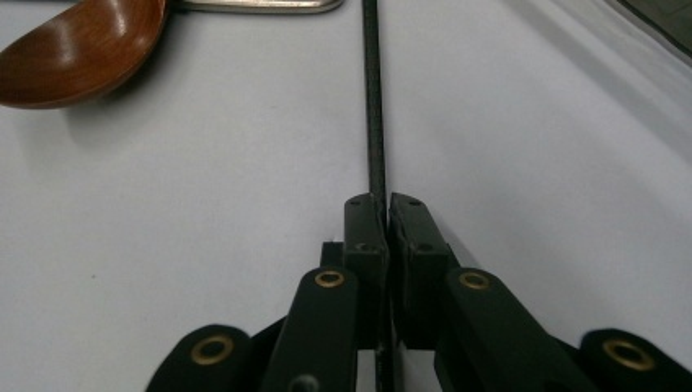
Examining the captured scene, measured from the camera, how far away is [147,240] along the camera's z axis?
11.5cm

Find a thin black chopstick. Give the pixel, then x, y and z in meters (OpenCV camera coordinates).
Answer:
(372, 106), at (0.010, -0.031, 0.125)

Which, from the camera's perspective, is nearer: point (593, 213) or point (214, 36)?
point (593, 213)

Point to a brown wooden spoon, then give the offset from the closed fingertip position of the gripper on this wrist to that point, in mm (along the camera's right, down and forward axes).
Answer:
(77, 54), offset (-105, -57, 13)

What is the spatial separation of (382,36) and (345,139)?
0.047m

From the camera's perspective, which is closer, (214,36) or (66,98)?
(66,98)

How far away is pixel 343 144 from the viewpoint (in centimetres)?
12.2

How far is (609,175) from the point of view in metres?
0.114

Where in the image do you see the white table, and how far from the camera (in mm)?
[203, 214], 117 mm

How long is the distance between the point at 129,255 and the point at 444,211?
4.01 inches

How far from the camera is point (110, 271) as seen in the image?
112 mm

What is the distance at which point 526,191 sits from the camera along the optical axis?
0.113 meters

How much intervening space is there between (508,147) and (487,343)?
0.084 metres

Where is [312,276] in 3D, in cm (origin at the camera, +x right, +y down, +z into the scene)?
(-0.7, 1.6, 7.0)

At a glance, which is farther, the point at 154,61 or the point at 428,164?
the point at 154,61

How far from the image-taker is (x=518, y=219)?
11.0 centimetres

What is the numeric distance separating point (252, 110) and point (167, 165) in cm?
3.6

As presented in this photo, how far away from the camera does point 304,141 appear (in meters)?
0.123

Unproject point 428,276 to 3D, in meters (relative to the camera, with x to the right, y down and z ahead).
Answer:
(0.017, 0.016, 0.072)

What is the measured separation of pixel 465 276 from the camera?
69 millimetres
